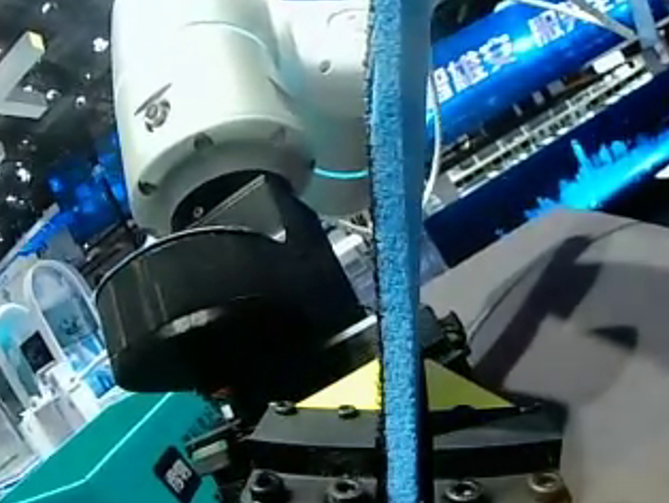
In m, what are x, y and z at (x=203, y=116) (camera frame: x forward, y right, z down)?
(0.180, -0.057, -0.055)

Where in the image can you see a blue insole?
(399, 116)

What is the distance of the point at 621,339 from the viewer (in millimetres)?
324

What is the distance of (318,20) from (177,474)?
1.508 ft

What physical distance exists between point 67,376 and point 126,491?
18.127 feet

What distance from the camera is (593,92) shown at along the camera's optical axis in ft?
6.533

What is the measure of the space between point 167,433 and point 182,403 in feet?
0.191

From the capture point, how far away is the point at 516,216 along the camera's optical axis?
2115 millimetres

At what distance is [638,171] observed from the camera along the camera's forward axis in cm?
185.0

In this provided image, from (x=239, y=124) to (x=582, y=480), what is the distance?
0.278m

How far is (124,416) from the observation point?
722 mm

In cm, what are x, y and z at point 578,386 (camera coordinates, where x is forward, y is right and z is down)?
(31.4, 18.9, 11.5)

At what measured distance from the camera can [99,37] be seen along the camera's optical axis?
4905 mm

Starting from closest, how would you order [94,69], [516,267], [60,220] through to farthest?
[516,267], [94,69], [60,220]

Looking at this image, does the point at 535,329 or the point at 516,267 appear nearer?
the point at 535,329

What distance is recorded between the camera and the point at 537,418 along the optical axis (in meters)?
0.078

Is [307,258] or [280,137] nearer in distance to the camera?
[307,258]

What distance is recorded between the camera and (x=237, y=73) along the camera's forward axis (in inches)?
7.72
